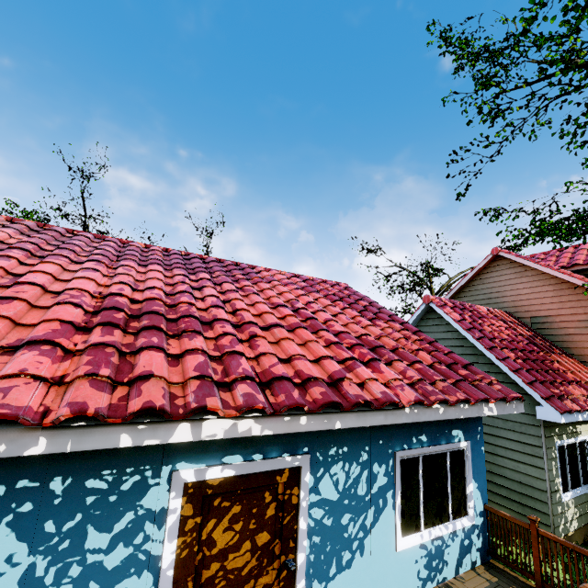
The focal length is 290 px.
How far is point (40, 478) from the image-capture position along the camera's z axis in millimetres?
2715

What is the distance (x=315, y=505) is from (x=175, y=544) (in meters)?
1.78

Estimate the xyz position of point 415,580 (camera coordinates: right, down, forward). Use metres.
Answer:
(1.90, 4.47, 4.59)

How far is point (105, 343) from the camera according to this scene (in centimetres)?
326

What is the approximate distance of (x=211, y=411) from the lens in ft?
9.84

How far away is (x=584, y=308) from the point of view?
10.8 metres

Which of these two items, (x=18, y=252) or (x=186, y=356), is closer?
(x=186, y=356)

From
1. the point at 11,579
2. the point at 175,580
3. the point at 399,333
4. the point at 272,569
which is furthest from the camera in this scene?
the point at 399,333

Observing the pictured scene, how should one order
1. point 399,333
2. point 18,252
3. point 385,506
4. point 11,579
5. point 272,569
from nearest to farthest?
point 11,579 → point 272,569 → point 385,506 → point 18,252 → point 399,333

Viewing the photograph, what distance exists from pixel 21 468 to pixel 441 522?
6.03 metres

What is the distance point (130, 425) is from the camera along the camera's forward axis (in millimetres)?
2580

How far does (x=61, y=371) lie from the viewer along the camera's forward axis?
282 cm

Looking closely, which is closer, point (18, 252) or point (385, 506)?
point (385, 506)

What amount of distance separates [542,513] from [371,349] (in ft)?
21.3

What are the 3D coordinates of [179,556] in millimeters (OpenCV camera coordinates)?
(-1227, 2814, 3154)

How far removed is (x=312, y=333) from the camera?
18.4 ft

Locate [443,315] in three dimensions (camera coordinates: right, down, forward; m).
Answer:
(5.08, 0.73, 10.00)

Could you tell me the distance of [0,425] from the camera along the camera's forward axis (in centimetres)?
221

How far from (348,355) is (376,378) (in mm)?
620

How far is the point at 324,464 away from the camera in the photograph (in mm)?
4129

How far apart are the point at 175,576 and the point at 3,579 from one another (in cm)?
148

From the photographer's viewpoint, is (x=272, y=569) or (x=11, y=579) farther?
(x=272, y=569)

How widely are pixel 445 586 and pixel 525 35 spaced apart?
9849 millimetres
